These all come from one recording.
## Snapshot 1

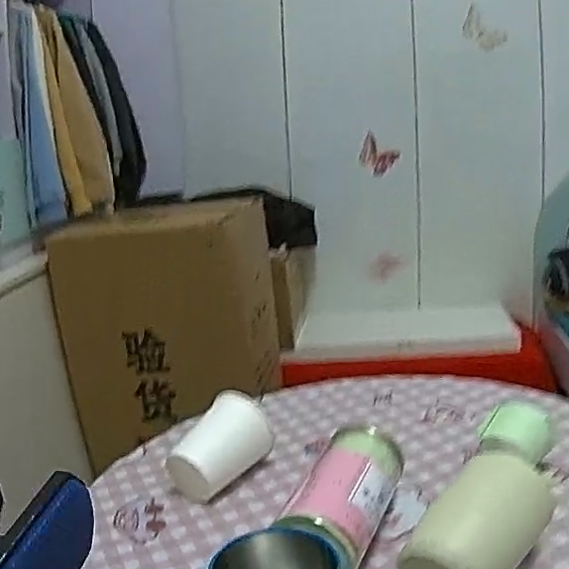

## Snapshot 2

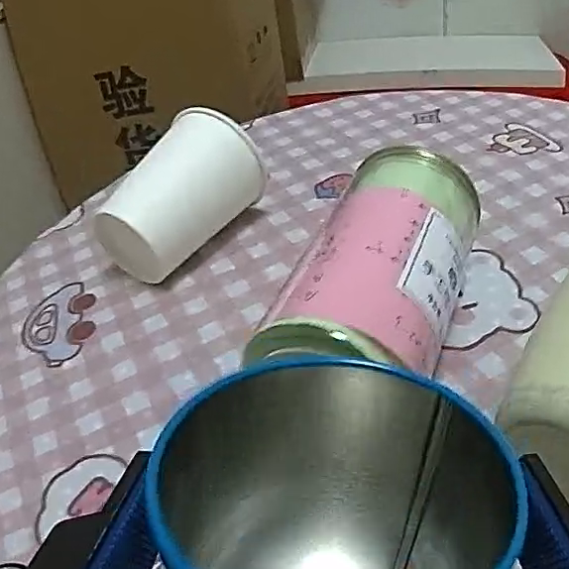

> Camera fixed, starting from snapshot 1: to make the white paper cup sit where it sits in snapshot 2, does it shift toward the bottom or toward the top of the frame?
Toward the top
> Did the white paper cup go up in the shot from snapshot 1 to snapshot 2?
Yes
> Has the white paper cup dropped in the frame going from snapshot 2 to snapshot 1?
Yes
